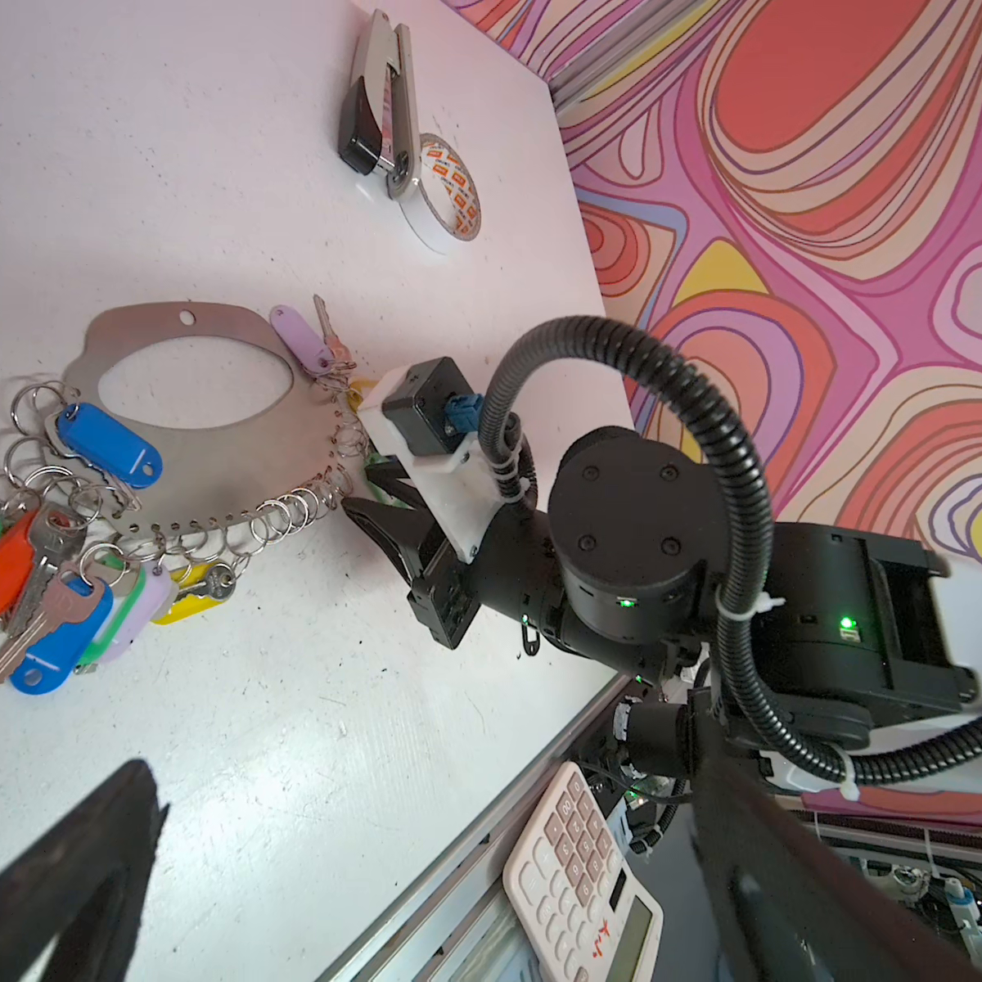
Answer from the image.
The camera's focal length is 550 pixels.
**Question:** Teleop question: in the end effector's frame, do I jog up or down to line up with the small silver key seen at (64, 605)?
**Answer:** down

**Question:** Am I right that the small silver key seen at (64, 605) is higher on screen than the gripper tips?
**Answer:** yes

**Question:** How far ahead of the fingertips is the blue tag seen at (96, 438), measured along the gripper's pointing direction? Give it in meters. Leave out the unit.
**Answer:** 0.175

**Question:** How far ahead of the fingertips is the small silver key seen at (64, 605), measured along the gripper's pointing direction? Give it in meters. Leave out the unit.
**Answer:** 0.129

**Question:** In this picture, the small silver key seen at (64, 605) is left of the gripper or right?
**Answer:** left

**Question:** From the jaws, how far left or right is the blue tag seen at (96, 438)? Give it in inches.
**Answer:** 5.9 left

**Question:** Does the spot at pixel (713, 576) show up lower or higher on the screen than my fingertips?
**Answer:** higher

